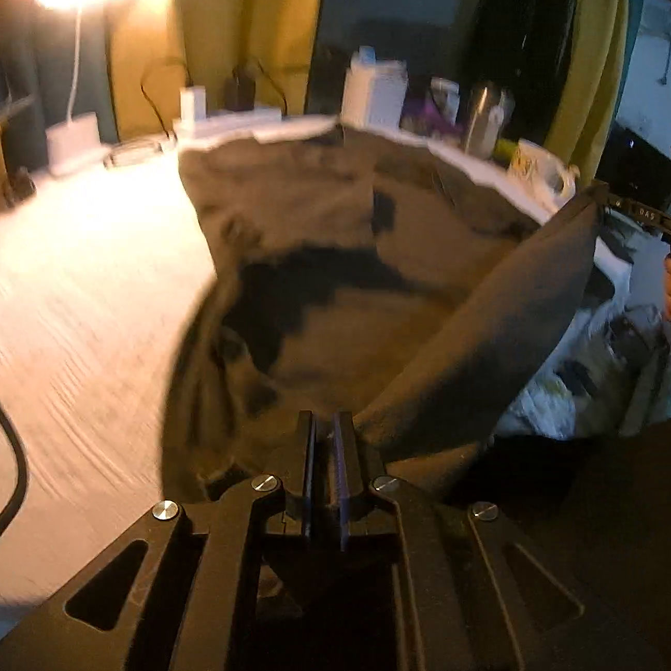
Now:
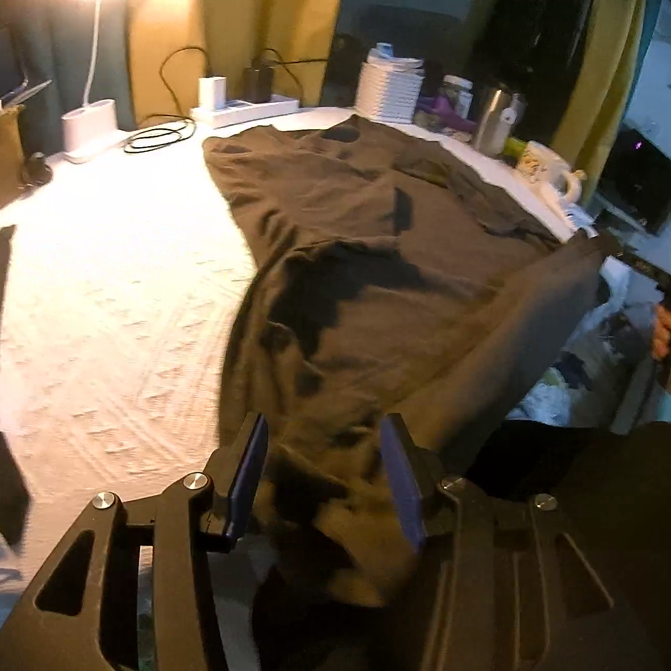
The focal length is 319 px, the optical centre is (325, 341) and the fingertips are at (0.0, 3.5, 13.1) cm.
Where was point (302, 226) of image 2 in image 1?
[268, 232]
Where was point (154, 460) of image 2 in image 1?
[97, 478]
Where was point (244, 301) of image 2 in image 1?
[198, 311]
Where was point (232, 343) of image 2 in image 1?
[183, 357]
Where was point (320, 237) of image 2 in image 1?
[285, 243]
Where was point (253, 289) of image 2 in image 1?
[209, 299]
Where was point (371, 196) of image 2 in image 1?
[347, 198]
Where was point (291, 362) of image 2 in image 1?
[243, 376]
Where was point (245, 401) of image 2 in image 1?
[191, 419]
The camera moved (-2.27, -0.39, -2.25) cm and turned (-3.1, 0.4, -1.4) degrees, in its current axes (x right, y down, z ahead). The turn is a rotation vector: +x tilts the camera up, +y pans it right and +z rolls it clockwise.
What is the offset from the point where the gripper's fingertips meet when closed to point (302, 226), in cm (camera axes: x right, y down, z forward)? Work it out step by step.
Same point in image 1: (268, 232)
Lens distortion: small
Without the rotation = (268, 232) rotated by (3.1, -0.4, 1.4) degrees = (267, 211)
Disparity in x = 267 - 302 = -35 px
Pixels from centre = 267 - 325 = -58 px
Depth = (focal length · move right - pixels from centre · move ahead) / disparity = (319 · (-2.27) - (-58) · (-2.25)) / (-35) = (-724.13 - 130.5) / (-35) = -854.63 / (-35) = 24.4 cm
Right of the camera ≈ -1.8 cm
Down from the camera ≈ -9.2 cm
Offset = (right, down, depth) - fingertips = (-1.8, -9.2, 24.4) - (0.0, 3.5, 13.1) = (-1.8, -12.7, 11.3) cm
Is that point where the fingertips would close? no
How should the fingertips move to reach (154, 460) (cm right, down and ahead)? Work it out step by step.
Same point in image 1: (97, 478)
Lens distortion: too large to triangulate
Depth ≈ 14.0 cm
Right of the camera ≈ -8.9 cm
Down from the camera ≈ 6.2 cm
Offset = (right, down, depth) - fingertips = (-8.9, 6.2, 14.0) - (0.0, 3.5, 13.1) = (-8.9, 2.7, 0.9) cm
Is that point where the fingertips would close? no
